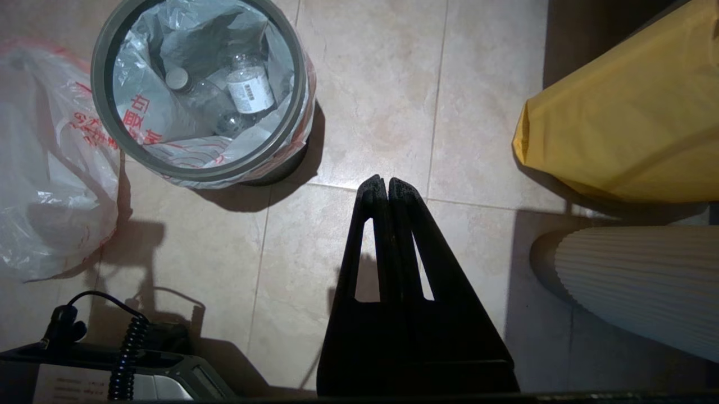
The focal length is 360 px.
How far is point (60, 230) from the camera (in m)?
0.55
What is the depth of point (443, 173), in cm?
71.0
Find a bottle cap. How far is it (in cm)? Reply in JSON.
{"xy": [178, 77], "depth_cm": 49.3}
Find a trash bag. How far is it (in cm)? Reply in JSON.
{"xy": [58, 150], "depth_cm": 60.6}
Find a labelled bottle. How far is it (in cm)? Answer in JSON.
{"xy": [203, 99], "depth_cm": 53.8}
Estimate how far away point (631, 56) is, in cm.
44.9
